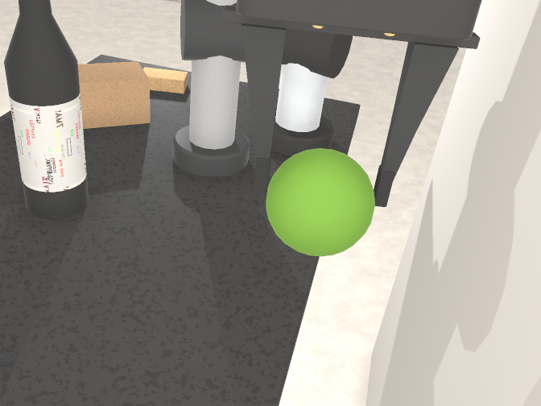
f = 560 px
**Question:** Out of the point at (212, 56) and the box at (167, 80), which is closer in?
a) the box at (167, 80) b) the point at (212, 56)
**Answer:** b) the point at (212, 56)

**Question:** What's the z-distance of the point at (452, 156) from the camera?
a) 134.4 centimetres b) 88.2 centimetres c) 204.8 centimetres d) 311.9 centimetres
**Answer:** b) 88.2 centimetres

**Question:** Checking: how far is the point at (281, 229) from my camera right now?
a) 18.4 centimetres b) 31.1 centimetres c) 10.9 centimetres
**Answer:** b) 31.1 centimetres

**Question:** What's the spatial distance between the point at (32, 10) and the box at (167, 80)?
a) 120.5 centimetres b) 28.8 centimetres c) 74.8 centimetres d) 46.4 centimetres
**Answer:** d) 46.4 centimetres

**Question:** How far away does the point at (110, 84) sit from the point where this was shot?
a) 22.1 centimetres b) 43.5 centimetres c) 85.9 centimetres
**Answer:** c) 85.9 centimetres

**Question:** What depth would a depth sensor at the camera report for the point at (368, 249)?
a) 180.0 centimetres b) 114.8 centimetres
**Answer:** a) 180.0 centimetres

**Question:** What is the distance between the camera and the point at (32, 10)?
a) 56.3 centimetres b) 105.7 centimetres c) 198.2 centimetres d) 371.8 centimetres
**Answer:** a) 56.3 centimetres

